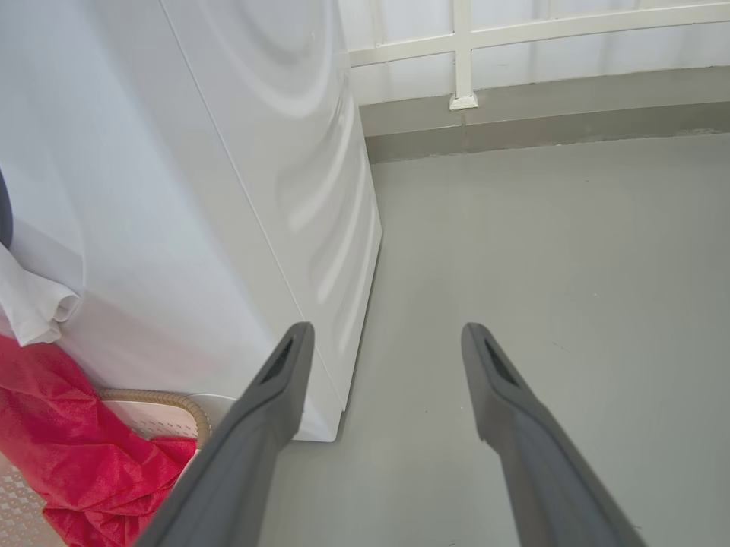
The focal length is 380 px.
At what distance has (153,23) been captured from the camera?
0.17 meters

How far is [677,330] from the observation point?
42.8cm

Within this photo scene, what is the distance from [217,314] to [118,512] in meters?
0.21

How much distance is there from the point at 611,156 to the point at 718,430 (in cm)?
57.6

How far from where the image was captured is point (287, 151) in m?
0.31

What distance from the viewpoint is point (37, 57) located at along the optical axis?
158 millimetres

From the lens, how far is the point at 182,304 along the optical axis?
0.26 meters

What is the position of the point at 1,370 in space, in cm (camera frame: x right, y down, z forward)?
(-28.1, 7.5, 28.4)

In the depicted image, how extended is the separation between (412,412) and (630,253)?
0.40 metres

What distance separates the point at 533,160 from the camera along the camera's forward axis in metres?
0.78

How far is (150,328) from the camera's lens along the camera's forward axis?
0.29 meters

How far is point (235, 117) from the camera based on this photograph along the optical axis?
238mm

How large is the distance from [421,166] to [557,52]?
45.5 cm

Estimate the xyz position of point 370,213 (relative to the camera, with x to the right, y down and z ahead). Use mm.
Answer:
(8, -95, 595)

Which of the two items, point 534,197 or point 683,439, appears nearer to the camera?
point 683,439

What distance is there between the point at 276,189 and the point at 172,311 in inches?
4.63

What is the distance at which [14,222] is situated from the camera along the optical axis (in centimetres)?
26.3

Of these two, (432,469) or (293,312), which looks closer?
(293,312)

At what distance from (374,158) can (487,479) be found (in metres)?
0.73

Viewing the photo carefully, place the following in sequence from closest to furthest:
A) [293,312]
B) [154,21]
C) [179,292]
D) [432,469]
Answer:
[154,21]
[179,292]
[293,312]
[432,469]

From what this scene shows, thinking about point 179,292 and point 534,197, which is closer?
point 179,292

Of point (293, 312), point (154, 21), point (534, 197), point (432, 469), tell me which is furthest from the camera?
point (534, 197)

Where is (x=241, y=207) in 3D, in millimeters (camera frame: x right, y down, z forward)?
(-81, -43, 243)
